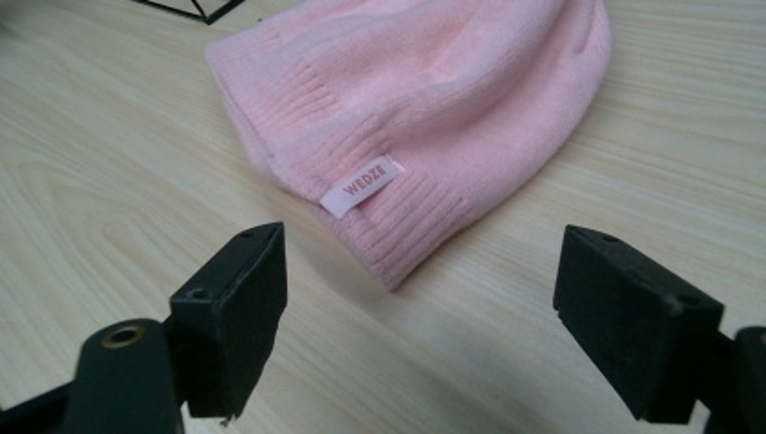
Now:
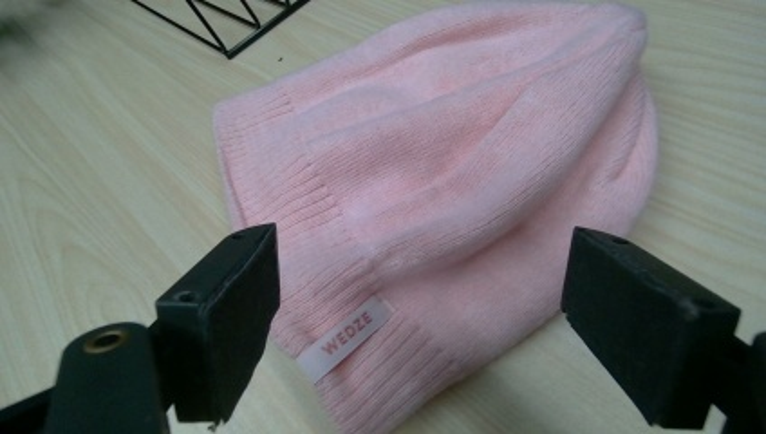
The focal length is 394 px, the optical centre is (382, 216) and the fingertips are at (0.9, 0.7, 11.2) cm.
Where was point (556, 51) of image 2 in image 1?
out of view
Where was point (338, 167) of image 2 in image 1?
[336, 66]
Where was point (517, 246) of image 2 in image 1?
[504, 116]
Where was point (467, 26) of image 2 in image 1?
out of view
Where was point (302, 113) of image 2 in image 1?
[291, 39]
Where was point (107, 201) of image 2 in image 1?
[97, 147]
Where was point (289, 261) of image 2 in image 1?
[300, 140]
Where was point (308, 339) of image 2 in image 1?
[328, 187]
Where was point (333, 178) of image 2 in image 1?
[331, 78]
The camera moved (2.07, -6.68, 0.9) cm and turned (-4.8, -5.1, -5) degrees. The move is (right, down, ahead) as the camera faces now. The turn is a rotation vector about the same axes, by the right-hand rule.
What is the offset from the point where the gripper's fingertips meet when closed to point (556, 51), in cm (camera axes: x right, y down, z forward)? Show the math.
Match in image 1: out of view, so can't triangulate
Depth by eye ≈ 17.6 cm
Right of the camera = (x − centre x) × depth / focal length = (556 − 382) × 17.6 / 394 = 7.8 cm
Down from the camera = (y − centre y) × depth / focal length = (51 − 216) × 17.6 / 394 = -7.4 cm
Offset = (right, down, depth) − fingertips = (7.8, -7.4, 17.6) − (0.9, 0.7, 11.2) = (6.9, -8.1, 6.4) cm
Between the fingers? no
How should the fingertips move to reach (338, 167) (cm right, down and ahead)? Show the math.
Match in image 1: (336, 66)
Lens distortion: small
Corrected for the turn = (336, 66) rotated by (4.8, 5.1, 5) degrees = (385, 26)
Shift in y = 26 − 167 = -141 px
Pixels from centre = 26 − 216 = -190 px
Depth = (focal length × move down − pixels from centre × move ahead) / shift = (394 × (-6.68) − (-190) × 0.9) / (-141) = (-2631.92 − (-171)) / (-141) = -2460.92 / (-141) = 17.5 cm
Right of the camera = (x − centre x) × depth / focal length = (338 − 382) × 17.5 / 394 = -2.0 cm
Down from the camera = (y − centre y) × depth / focal length = (167 − 216) × 17.5 / 394 = -2.2 cm
Offset = (right, down, depth) − fingertips = (-2.0, -2.2, 17.5) − (0.9, 0.7, 11.2) = (-2.9, -2.9, 6.3) cm
Between the fingers? no
